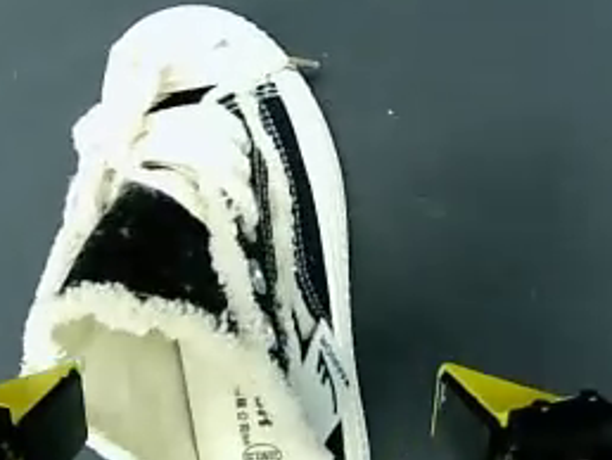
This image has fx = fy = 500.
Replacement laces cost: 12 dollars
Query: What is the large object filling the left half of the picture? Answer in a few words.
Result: A black and white shoe
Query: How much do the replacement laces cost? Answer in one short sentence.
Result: The replacement laces cost 12 dollars.
Query: Depth of the shoe located at [207, 266] from the viewer? Give it in mm. Number only.
Result: 129
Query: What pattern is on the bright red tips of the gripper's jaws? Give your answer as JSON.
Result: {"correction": "The gripper's jaw tips are yellow and black, not bright red", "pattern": "no printed pattern is visible"}
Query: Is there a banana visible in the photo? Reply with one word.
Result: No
